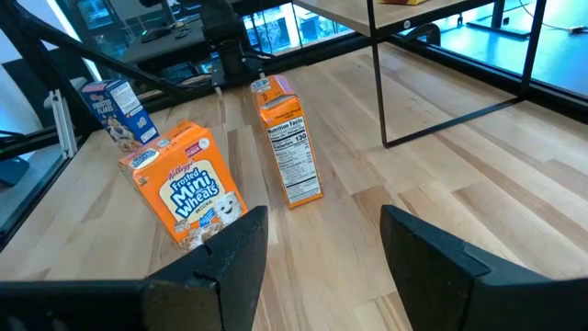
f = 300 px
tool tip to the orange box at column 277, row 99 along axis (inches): 6.8
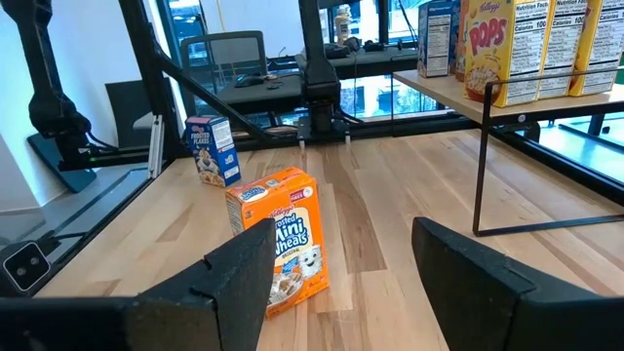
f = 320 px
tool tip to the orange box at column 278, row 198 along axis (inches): 5.9
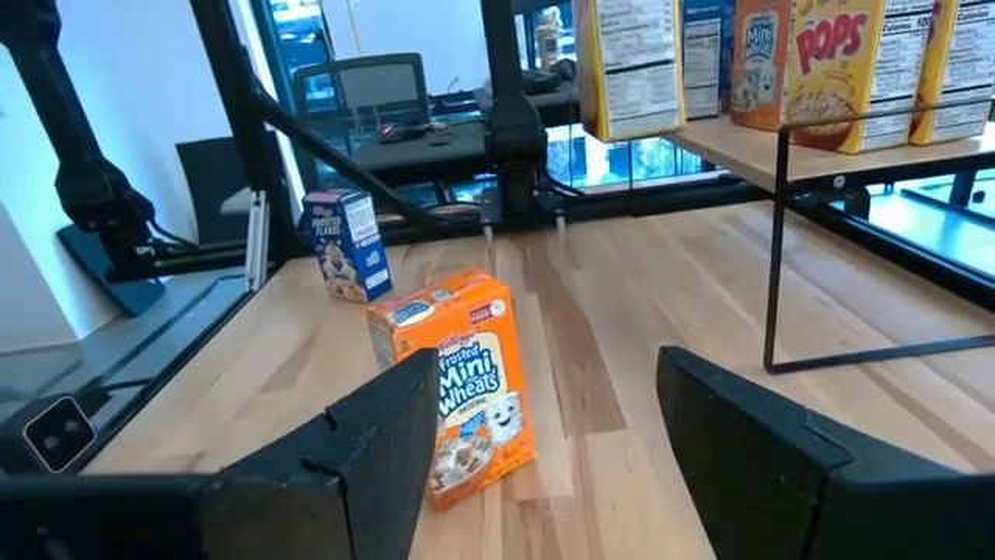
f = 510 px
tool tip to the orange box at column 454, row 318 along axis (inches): 6.0
